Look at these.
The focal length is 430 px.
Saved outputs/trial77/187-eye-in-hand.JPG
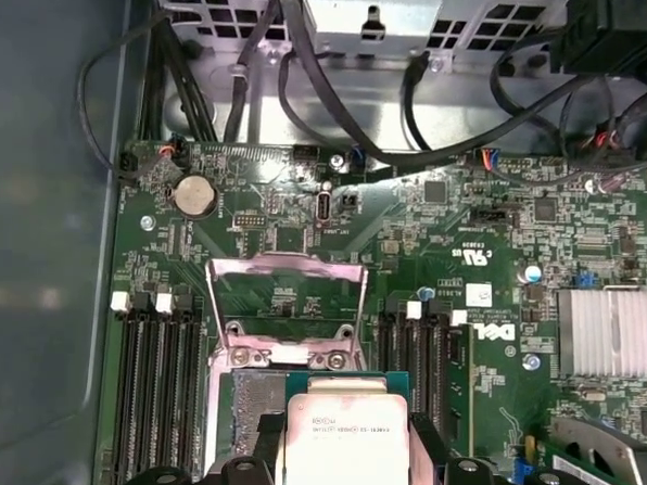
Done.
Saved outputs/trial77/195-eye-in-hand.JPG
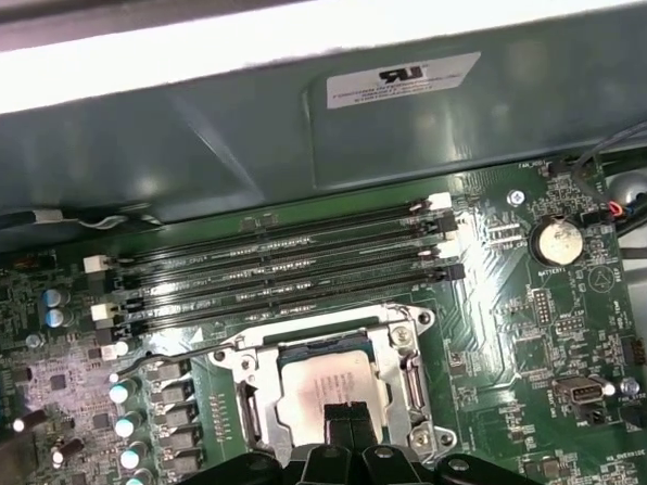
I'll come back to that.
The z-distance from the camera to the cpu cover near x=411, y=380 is 0.19 meters.
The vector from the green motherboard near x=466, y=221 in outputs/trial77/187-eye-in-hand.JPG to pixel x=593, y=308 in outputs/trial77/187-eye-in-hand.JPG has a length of 0.07 meters.
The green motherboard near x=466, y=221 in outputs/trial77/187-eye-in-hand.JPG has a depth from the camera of 0.22 meters.
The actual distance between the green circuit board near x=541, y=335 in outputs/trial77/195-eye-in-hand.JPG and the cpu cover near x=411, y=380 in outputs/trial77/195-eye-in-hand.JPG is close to 0.06 meters.
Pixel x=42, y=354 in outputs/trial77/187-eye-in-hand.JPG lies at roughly 0.16 meters from the camera.
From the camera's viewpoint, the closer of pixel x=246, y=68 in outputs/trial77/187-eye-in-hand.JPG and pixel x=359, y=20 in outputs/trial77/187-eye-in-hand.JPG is pixel x=359, y=20 in outputs/trial77/187-eye-in-hand.JPG.
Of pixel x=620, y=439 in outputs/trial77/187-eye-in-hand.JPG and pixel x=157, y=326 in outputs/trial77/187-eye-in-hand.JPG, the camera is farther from pixel x=157, y=326 in outputs/trial77/187-eye-in-hand.JPG.
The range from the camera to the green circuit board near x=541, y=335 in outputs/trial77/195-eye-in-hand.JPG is 0.20 meters.
